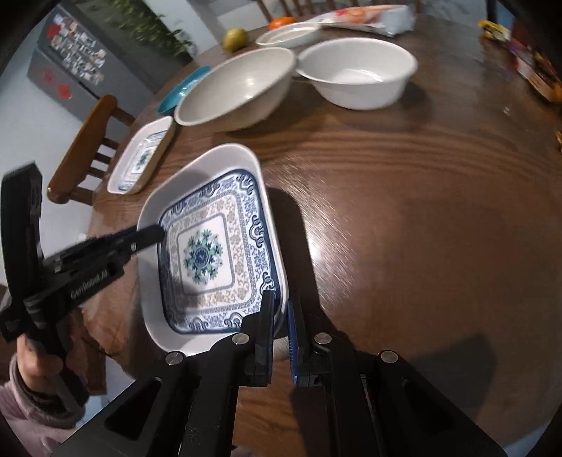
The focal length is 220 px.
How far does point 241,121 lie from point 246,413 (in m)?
0.24

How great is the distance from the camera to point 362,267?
130 millimetres

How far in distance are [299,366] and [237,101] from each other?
0.28 metres

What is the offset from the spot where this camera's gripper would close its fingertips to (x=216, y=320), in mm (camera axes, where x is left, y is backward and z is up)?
(44, -10, -19)

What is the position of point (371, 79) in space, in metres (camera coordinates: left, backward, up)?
(-0.100, -0.172, 0.175)

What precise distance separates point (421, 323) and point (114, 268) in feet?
0.67

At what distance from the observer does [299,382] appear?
0.212 feet

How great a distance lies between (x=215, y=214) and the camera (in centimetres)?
16.1

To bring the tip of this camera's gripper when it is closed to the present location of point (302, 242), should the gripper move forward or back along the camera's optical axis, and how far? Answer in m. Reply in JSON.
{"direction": "forward", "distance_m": 0.022}

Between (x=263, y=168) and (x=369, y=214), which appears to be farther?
(x=263, y=168)

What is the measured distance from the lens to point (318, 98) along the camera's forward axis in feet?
0.64

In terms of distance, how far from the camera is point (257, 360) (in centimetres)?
6.9

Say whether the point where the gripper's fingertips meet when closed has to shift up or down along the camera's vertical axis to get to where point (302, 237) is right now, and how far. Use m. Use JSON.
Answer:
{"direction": "up", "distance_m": 0.039}

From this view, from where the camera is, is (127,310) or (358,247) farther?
(127,310)

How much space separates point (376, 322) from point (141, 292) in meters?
0.18

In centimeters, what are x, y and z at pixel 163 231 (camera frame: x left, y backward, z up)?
(10.9, -18.4, 0.8)

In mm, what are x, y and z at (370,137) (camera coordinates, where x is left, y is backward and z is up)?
(-77, -157, 87)

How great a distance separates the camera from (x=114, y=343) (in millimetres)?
197

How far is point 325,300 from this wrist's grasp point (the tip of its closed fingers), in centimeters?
2.8

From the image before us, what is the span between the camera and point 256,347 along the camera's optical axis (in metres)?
0.07

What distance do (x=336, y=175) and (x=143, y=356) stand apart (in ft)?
0.84

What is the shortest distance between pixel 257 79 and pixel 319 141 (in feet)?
0.43

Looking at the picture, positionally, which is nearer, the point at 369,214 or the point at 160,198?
the point at 369,214

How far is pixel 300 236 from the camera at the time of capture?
0.501ft

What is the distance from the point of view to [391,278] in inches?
4.76

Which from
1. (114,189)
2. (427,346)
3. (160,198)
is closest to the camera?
(427,346)

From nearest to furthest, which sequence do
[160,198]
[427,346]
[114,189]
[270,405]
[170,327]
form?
[427,346]
[270,405]
[170,327]
[160,198]
[114,189]
